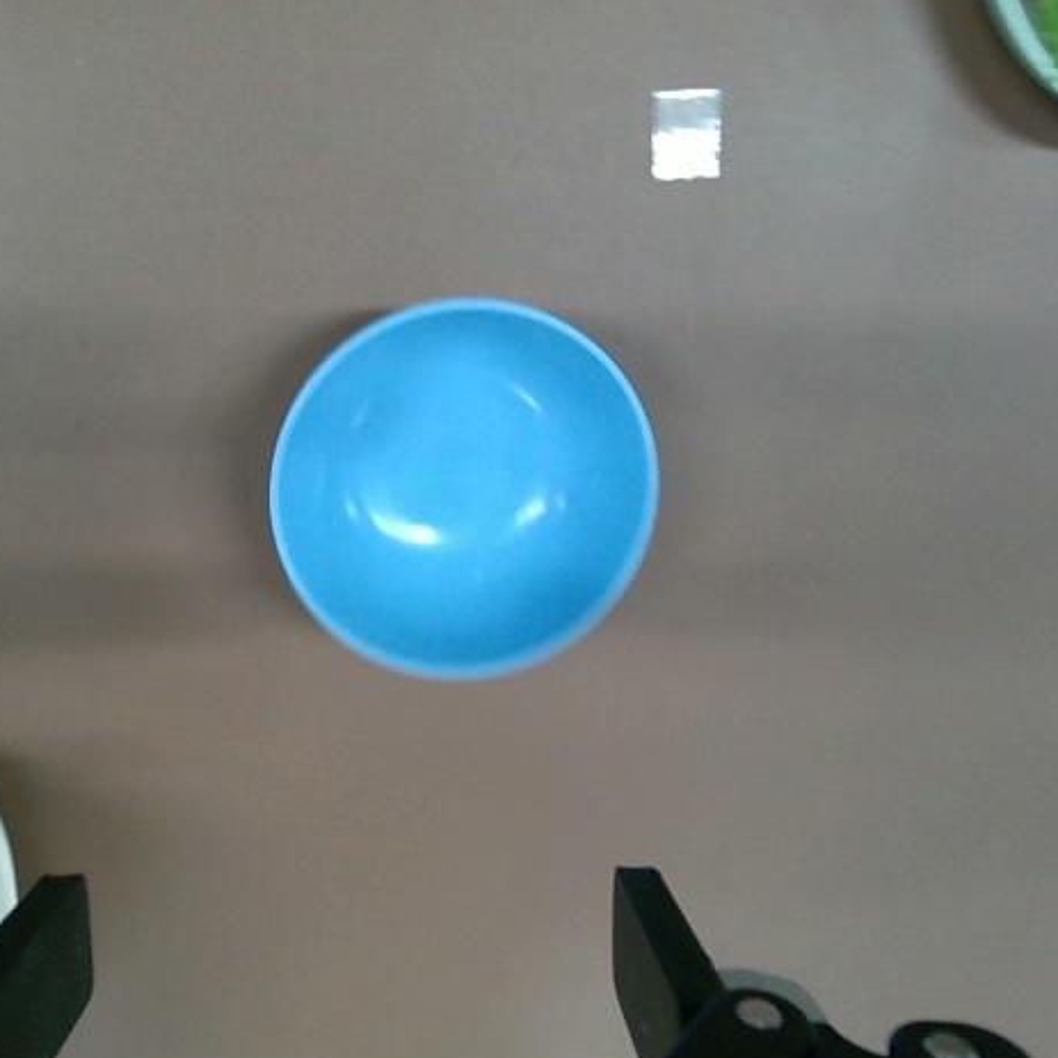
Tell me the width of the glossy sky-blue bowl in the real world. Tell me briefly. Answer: Edge to edge, the glossy sky-blue bowl spans 13.6 centimeters.
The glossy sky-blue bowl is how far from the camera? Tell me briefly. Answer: In camera coordinates, the glossy sky-blue bowl has a depth of 35.0 centimeters.
